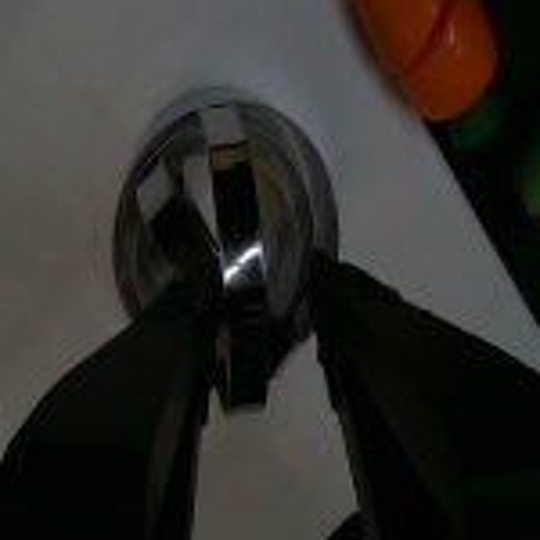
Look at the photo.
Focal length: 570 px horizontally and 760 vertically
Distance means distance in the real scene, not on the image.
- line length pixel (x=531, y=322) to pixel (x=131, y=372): 21.7cm
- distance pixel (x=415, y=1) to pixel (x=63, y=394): 16.1cm
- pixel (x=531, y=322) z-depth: 26.1cm
